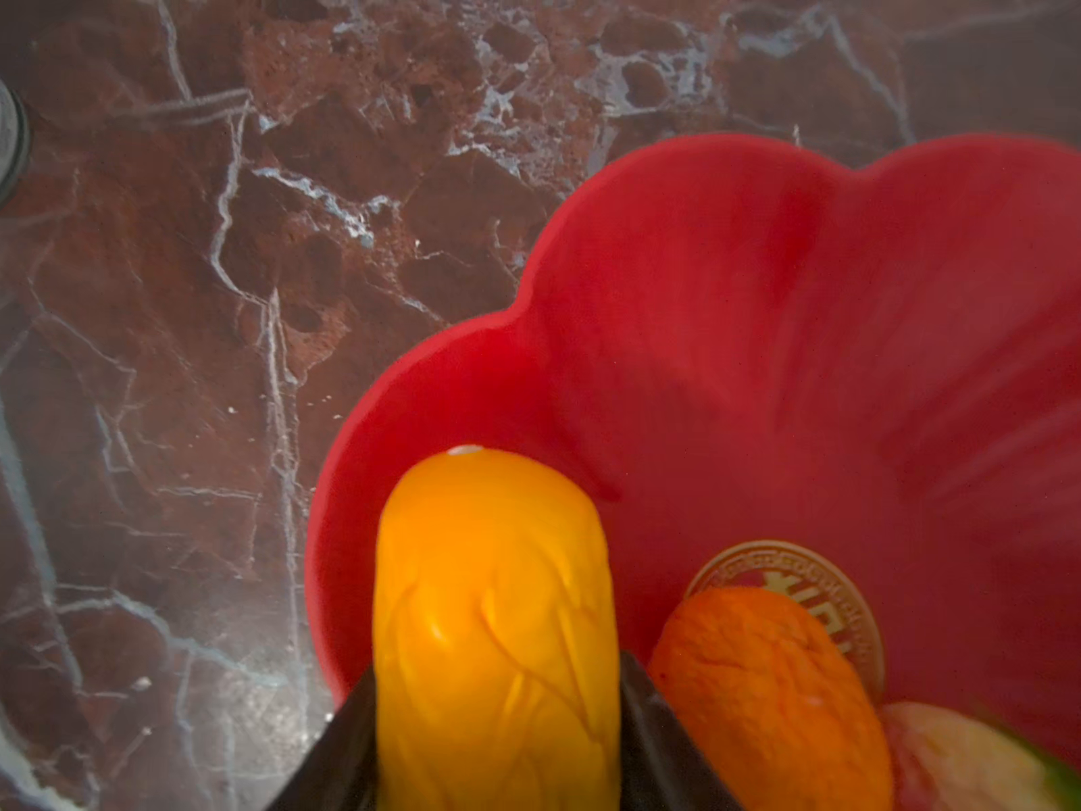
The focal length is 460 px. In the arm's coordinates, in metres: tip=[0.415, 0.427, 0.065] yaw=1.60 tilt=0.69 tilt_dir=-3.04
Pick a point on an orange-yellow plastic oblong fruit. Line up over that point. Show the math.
Orange-yellow plastic oblong fruit: at (492, 561)
Where the gripper would land: (493, 669)
Gap right in the image ≈ 0.003 m
Gap up in the image ≈ 0.022 m
Image right, in the arm's axes = (cos(yaw), sin(yaw)) = (cos(1.60), sin(1.60)) = (-0.029, 1.000)
Image up, in the arm's axes = (-sin(yaw), cos(yaw)) = (-1.000, -0.029)
Move = gap right · image right + gap up · image up = 0.003 · (-0.029, 1.000) + 0.022 · (-1.000, -0.029) = (-0.022, 0.002) m
New position = tip + move = (0.415, 0.427) + (-0.022, 0.002) = (0.393, 0.429) m
Length of the move = √((-0.022)² + 0.002²) = 0.022 m
Lined up before moving (within 0.02 m)? 0.022 ≥ 0.02, so no
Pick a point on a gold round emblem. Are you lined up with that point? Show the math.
Gold round emblem: at (850, 603)
Where the gripper would land: (493, 669)
Gap right in the image ≈ 0.104 m
Gap up in the image ≈ 0.004 m
Image right, in the arm's axes = (cos(yaw), sin(yaw)) = (cos(1.60), sin(1.60)) = (-0.029, 1.000)
Image up, in the arm's axes = (-sin(yaw), cos(yaw)) = (-1.000, -0.029)
Move = gap right · image right + gap up · image up = 0.104 · (-0.029, 1.000) + 0.004 · (-1.000, -0.029) = (-0.007, 0.104) m
New position = tip + move = (0.415, 0.427) + (-0.007, 0.104) = (0.408, 0.531) m
Length of the move = √((-0.007)² + 0.104²) = 0.104 m
Lined up (within 0.02 m)? 0.104 ≥ 0.02, so no
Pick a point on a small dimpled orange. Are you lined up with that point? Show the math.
Small dimpled orange: at (772, 695)
Where the gripper would land: (493, 669)
Gap right in the image ≈ 0.060 m
Gap up in the image ≈ -0.007 m
Image right, in the arm's axes = (cos(yaw), sin(yaw)) = (cos(1.60), sin(1.60)) = (-0.029, 1.000)
Image up, in the arm's axes = (-sin(yaw), cos(yaw)) = (-1.000, -0.029)
Move = gap right · image right + gap up · image up = 0.060 · (-0.029, 1.000) + (-0.007) · (-1.000, -0.029) = (0.005, 0.060) m
New position = tip + move = (0.415, 0.427) + (0.005, 0.060) = (0.420, 0.487) m
Length of the move = √(0.005² + 0.060²) = 0.060 m
Lined up (within 0.02 m)? 0.060 ≥ 0.02, so no
